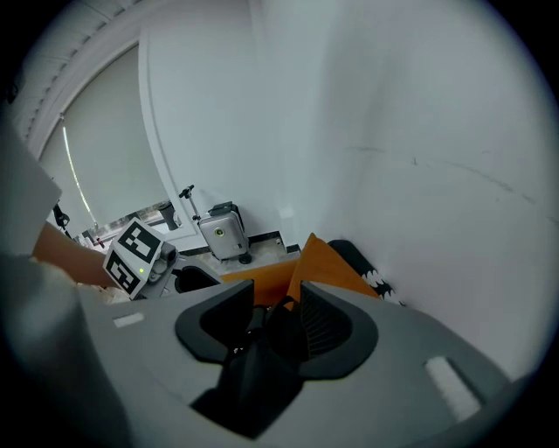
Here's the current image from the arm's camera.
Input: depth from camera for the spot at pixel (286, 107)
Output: 632 millimeters
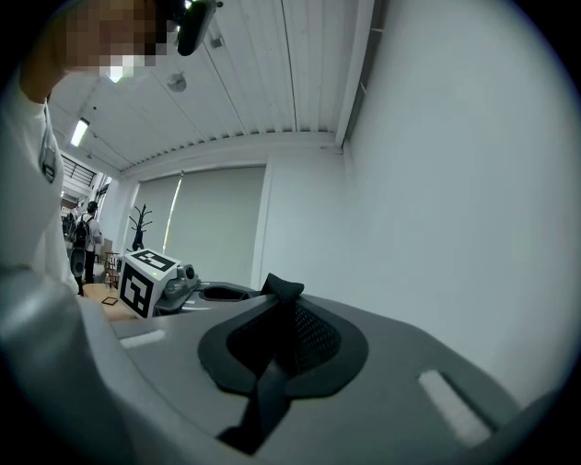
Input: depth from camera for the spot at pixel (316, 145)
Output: 1740 millimeters
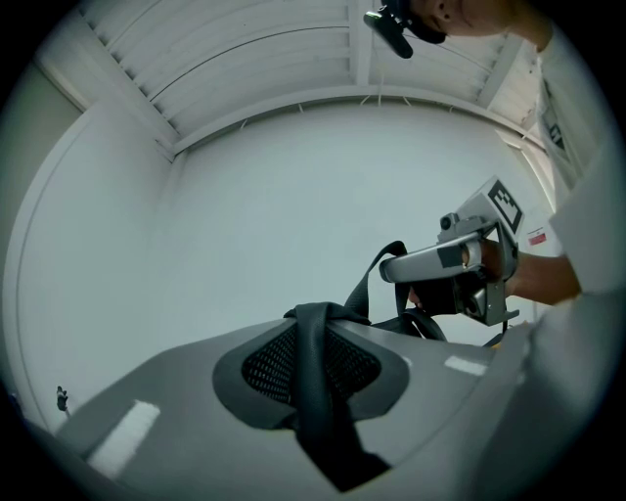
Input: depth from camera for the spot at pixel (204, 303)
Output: 759 millimeters
